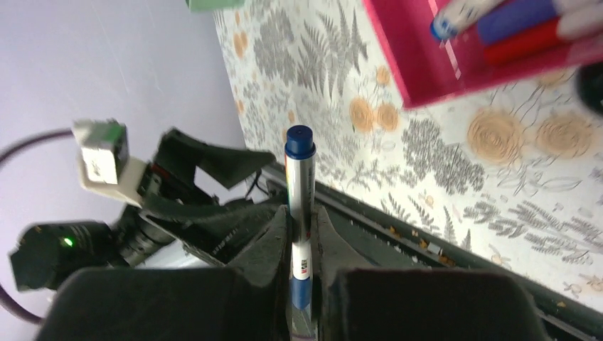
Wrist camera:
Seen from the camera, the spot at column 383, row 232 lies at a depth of 15.6 in.
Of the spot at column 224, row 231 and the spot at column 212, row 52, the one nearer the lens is the spot at column 224, row 231.
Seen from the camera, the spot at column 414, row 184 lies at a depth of 11.9 in.
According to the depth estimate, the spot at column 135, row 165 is 11.6 in from the camera.
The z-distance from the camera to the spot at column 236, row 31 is 22.6 in.
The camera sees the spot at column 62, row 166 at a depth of 26.4 in.
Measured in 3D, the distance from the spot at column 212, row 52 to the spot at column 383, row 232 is 24.5 in.
